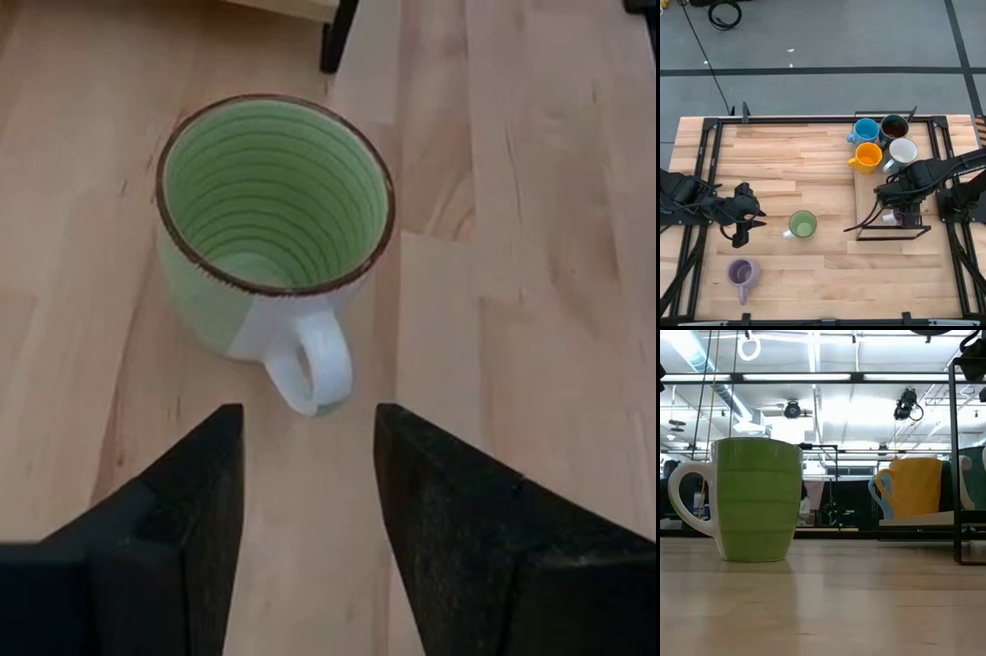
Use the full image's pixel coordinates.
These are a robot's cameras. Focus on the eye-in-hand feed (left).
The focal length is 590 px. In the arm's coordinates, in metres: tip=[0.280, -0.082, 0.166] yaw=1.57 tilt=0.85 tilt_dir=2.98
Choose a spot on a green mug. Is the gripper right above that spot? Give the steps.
Green mug: at (270, 210)
Where the gripper would land: (222, 558)
Gap right in the picture ~ 0.010 m
Gap up in the picture ~ 0.141 m
Picture right, in the arm's axes = (cos(yaw), sin(yaw)) = (cos(1.57), sin(1.57)) = (0.001, 1.000)
Picture up, in the arm's axes = (-sin(yaw), cos(yaw)) = (-1.000, 0.001)
Move = gap right * picture right + gap up * picture up = 0.010 * (0.001, 1.000) + 0.141 * (-1.000, 0.001) = (-0.141, 0.010) m
Target = tip + move = (0.280, -0.082) + (-0.141, 0.010) = (0.139, -0.072) m
Distance to move = sqrt((-0.141)**2 + 0.010**2) = 0.141 m
Lined up (within 0.02 m)? 0.141 >= 0.02, so no
